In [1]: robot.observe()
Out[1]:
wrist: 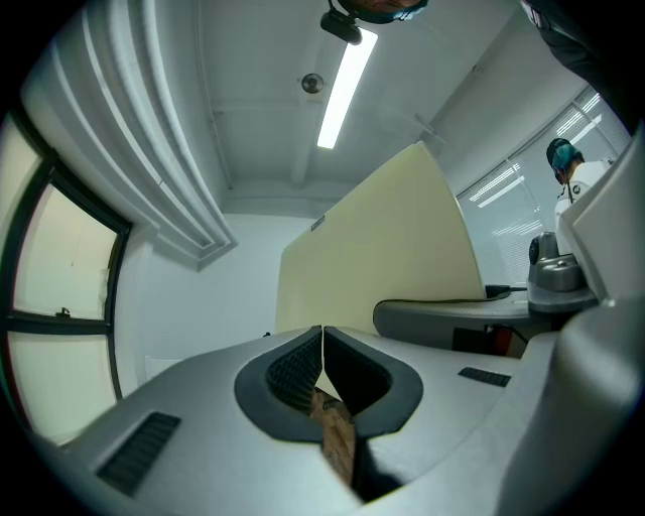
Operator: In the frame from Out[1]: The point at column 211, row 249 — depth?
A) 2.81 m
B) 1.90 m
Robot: B
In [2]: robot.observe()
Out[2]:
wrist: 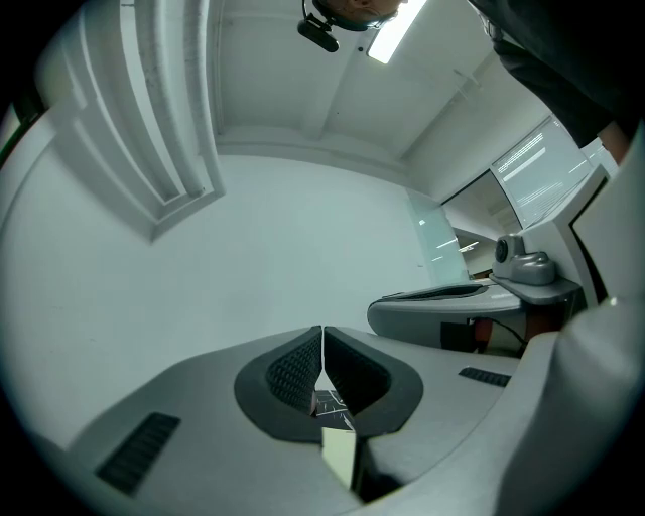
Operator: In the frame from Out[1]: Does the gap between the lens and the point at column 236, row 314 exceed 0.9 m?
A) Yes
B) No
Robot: A
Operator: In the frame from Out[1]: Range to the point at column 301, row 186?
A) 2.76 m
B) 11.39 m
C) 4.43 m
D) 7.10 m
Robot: A
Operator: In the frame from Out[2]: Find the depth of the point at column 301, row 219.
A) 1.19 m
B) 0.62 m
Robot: A
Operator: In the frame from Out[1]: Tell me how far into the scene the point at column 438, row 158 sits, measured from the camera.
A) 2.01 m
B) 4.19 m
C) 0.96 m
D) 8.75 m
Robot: A
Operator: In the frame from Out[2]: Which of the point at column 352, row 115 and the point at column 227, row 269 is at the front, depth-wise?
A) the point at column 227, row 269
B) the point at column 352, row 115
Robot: A
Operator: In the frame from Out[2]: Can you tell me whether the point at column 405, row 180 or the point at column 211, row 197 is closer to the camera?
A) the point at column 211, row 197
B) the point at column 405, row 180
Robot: A
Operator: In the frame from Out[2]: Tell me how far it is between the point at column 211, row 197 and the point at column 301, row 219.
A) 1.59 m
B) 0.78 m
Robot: B
